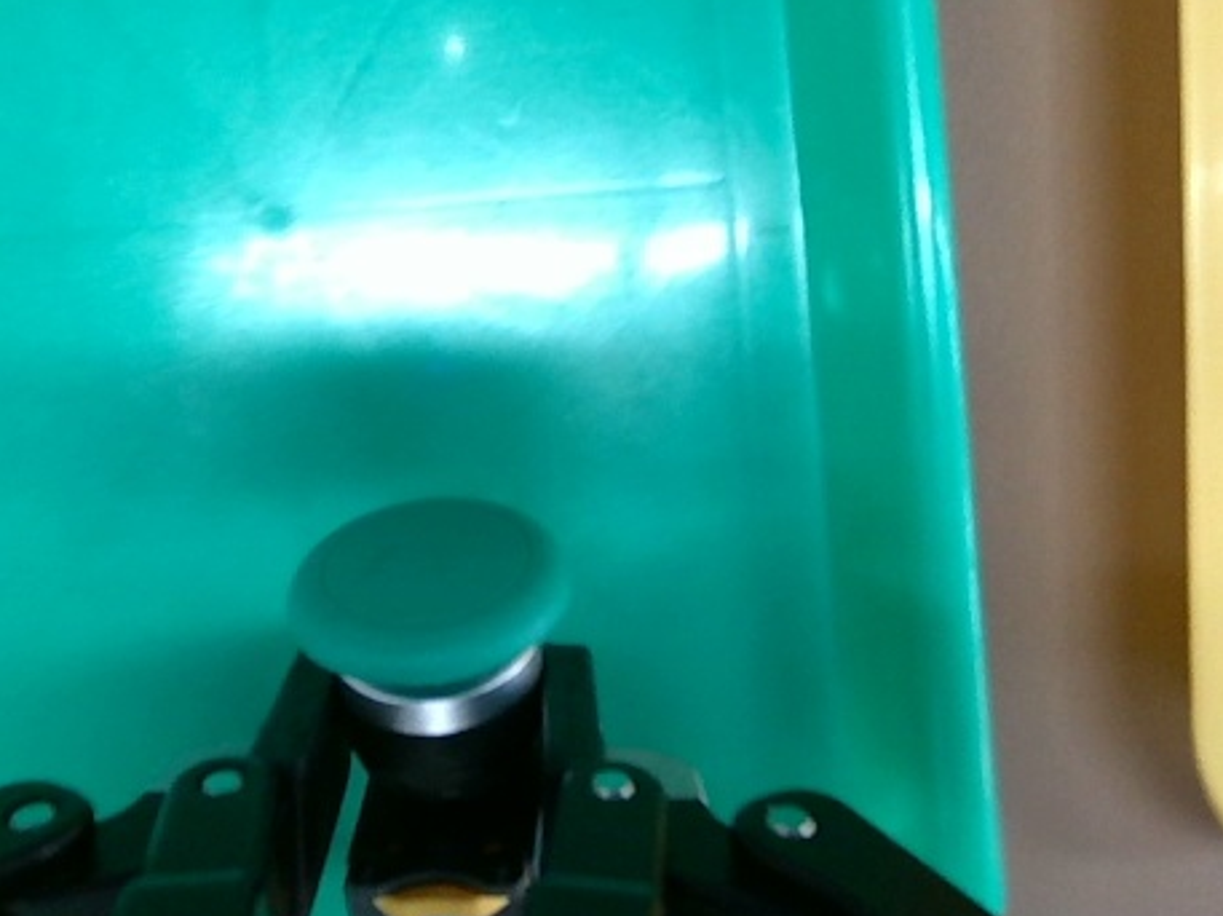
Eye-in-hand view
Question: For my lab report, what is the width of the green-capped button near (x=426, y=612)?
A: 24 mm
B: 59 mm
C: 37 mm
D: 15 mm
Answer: C

